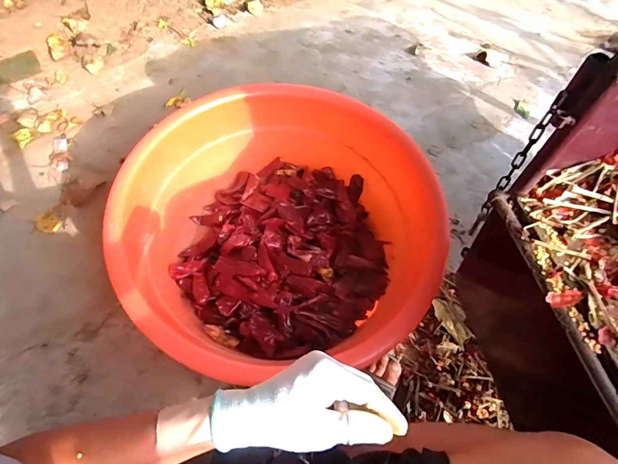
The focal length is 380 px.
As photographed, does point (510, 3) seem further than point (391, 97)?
Yes

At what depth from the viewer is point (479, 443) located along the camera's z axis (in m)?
0.364

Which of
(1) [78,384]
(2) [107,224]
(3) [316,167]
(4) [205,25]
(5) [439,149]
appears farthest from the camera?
(4) [205,25]

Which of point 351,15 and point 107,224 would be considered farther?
point 351,15

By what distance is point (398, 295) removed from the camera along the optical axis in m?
0.682

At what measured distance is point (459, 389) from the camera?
71.3cm

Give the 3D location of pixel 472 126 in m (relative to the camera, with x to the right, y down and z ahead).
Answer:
(0.443, -0.287, 1.084)

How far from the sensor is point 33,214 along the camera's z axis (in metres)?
0.883

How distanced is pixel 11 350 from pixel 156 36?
1.062 metres

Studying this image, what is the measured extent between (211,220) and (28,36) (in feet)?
3.438

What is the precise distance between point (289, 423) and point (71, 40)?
1.445m

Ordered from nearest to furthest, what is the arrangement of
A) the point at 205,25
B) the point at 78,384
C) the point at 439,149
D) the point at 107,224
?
the point at 107,224
the point at 78,384
the point at 439,149
the point at 205,25

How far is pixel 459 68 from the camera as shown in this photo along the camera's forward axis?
1.232 m

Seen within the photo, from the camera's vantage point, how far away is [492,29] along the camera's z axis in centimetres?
133.7

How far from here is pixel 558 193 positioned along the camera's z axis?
461 millimetres

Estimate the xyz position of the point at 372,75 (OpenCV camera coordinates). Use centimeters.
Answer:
(19.0, -47.4, 117.9)

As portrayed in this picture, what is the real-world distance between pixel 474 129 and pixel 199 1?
42.29 inches

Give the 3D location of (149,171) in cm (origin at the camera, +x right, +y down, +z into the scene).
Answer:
(-30.9, -11.6, 71.5)

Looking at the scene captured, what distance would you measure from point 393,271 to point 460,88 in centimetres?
70.3

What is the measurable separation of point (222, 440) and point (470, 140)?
1001 mm

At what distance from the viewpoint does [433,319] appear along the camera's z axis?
2.672 ft

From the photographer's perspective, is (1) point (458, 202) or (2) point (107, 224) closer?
(2) point (107, 224)

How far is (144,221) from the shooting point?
28.42 inches
